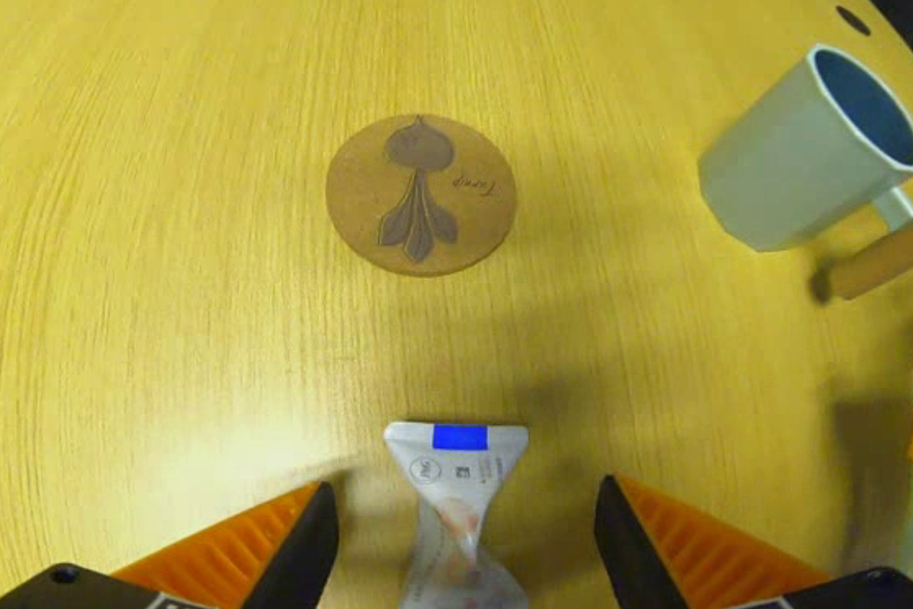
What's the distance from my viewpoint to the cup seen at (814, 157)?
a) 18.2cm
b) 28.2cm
a
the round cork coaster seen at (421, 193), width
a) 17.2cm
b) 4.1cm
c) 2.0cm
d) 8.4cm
d
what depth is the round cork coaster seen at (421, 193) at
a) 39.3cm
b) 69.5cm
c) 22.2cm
c
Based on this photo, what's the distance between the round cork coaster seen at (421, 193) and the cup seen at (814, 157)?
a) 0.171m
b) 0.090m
a
